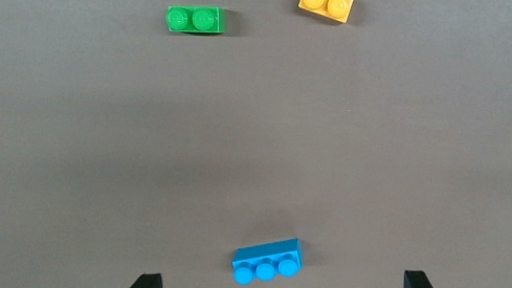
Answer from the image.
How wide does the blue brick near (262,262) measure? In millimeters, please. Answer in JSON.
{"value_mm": 53}
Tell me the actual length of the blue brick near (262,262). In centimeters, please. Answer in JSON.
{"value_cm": 9.8}
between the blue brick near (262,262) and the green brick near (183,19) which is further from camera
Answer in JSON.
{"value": "blue brick"}
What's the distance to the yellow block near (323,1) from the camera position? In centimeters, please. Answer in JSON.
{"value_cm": 49.1}
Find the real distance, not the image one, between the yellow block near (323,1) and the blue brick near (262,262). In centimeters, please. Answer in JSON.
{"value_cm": 35.9}
